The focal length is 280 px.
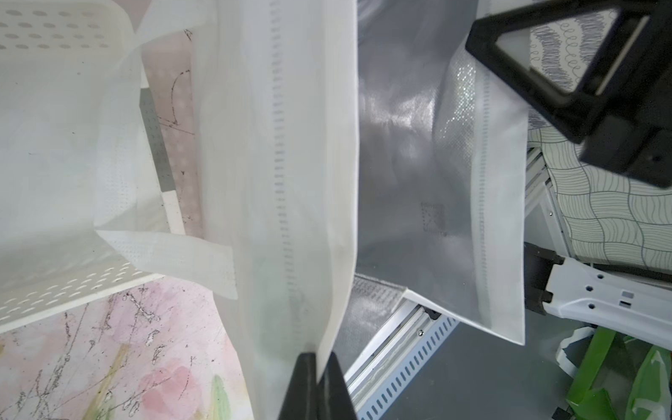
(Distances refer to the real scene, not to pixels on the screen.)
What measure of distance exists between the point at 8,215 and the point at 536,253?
0.567m

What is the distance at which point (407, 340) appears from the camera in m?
0.478

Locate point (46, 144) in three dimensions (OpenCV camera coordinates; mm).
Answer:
(-276, -59, 251)

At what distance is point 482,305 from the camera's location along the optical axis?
21.9cm

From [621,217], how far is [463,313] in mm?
601

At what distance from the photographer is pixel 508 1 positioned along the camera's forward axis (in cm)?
17.3

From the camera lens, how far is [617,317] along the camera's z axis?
0.321 meters

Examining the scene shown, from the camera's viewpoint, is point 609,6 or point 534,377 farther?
point 534,377

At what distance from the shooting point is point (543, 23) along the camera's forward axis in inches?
5.80

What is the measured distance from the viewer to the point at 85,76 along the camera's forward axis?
262 mm

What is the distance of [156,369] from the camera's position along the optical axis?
30.7cm

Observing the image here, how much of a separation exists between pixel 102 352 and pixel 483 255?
0.372m

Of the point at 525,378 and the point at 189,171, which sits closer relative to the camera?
the point at 189,171

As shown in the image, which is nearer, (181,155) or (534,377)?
(181,155)

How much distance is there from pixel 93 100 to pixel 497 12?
0.350 meters

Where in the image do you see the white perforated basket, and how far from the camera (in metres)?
(25, 136), 0.243 metres

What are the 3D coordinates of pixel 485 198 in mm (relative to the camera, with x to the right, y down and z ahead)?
(102, -8, 205)

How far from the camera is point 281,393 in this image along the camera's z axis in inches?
3.78
